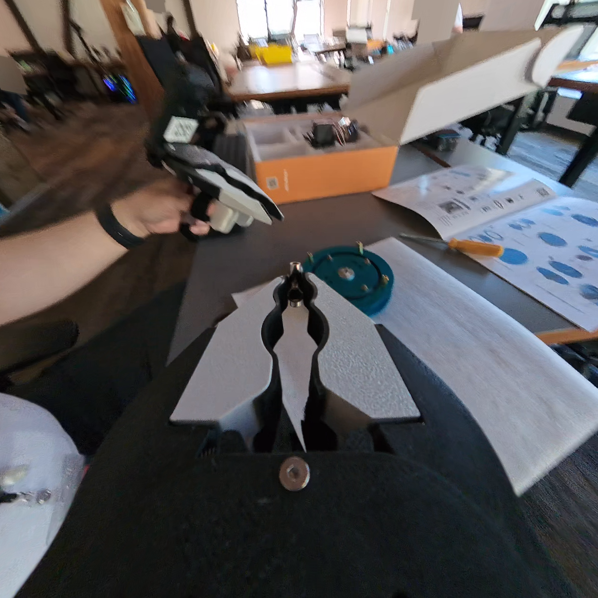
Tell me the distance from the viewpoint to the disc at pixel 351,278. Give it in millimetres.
317
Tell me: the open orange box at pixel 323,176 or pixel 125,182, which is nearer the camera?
open orange box at pixel 323,176
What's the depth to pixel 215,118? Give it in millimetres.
1902
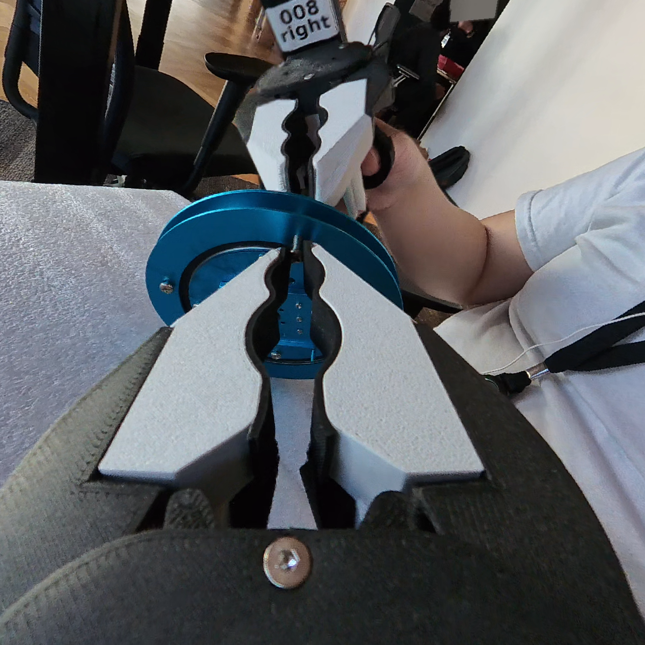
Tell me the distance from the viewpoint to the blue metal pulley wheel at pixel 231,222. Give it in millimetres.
144
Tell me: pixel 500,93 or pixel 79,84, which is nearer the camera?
pixel 79,84
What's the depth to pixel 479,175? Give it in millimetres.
3033
